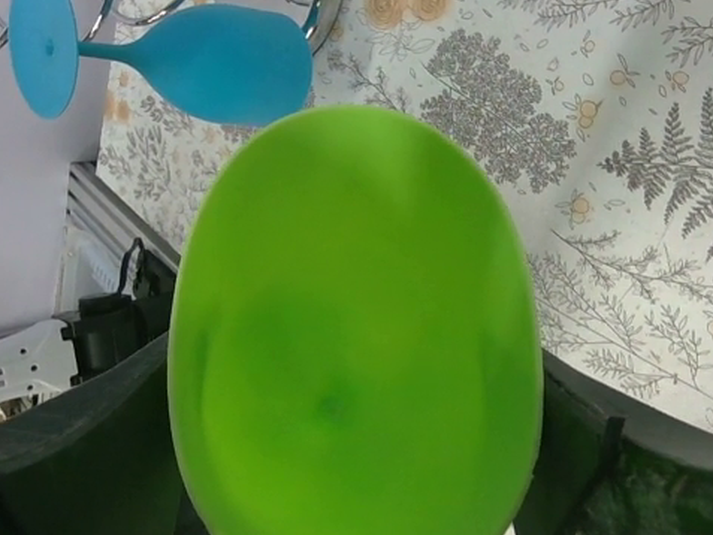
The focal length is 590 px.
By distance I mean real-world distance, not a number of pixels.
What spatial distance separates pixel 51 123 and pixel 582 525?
2.754 ft

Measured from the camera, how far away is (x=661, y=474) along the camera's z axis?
6.3 centimetres

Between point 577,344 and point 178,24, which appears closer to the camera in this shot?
point 178,24

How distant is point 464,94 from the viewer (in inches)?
16.38

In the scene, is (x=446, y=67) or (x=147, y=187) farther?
(x=147, y=187)

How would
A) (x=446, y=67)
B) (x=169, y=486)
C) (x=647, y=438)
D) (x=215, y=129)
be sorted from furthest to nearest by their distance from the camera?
(x=215, y=129) > (x=446, y=67) > (x=169, y=486) > (x=647, y=438)

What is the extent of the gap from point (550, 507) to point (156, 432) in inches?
2.74

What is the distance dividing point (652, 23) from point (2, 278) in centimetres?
86.5

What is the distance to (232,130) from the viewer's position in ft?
1.910

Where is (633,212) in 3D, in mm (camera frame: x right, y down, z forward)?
(169, -33, 358)

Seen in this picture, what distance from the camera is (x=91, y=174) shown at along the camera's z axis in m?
0.796

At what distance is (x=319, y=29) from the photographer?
0.476 meters

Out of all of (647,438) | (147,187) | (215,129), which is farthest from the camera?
(147,187)

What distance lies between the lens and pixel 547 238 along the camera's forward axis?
39.6cm

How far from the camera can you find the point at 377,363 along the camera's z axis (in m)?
0.116

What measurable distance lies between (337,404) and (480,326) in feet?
0.106

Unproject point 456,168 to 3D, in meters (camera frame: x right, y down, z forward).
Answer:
(0.018, -0.018, 0.105)

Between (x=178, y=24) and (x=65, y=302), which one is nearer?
(x=178, y=24)

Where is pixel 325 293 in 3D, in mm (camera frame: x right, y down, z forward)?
(-6, 5, 118)

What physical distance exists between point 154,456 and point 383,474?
42 millimetres

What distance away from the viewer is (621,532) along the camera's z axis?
72mm

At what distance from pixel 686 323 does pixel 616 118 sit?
0.426ft

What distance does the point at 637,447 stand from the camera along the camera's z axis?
0.072 metres
